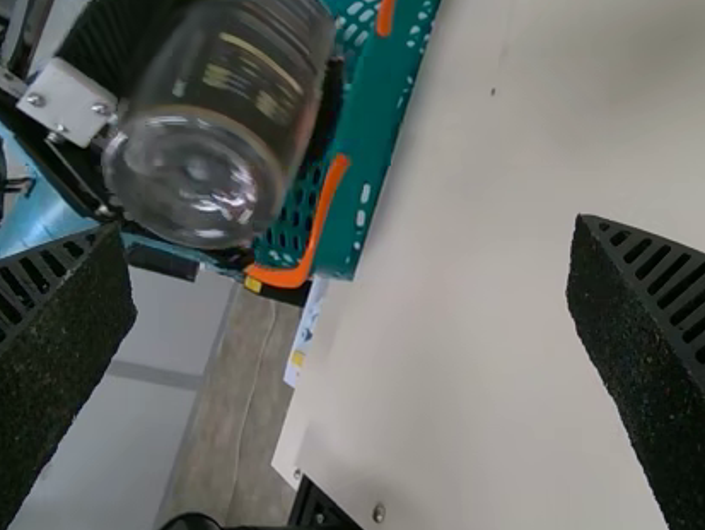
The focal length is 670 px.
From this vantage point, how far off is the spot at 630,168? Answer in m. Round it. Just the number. 0.42
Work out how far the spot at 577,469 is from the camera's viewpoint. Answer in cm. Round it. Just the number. 40
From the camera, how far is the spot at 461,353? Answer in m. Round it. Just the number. 0.51
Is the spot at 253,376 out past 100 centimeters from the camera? yes
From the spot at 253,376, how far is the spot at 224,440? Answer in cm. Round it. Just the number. 29
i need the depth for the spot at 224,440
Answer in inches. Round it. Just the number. 105
